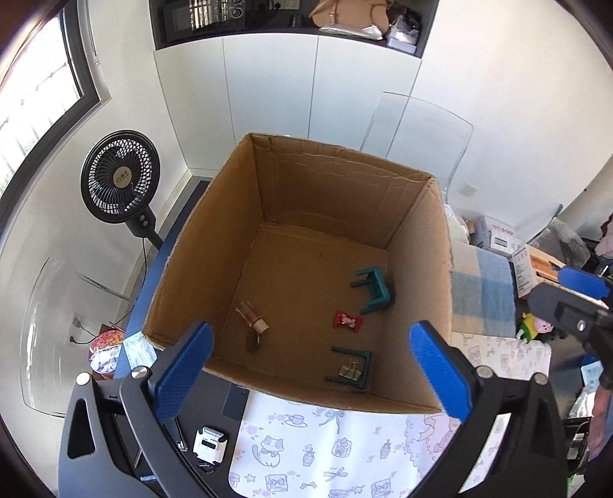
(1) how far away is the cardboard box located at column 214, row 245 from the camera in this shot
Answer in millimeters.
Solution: About 287 millimeters
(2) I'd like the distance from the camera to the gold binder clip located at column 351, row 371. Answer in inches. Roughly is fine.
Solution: About 13 inches
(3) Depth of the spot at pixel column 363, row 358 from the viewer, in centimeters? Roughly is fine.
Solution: About 36 centimeters
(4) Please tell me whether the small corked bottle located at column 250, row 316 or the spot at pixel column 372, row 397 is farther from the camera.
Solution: The small corked bottle located at column 250, row 316
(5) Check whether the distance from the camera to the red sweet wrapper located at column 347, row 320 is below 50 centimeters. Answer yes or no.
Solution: Yes
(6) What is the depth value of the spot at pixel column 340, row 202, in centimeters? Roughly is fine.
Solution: About 39 centimeters
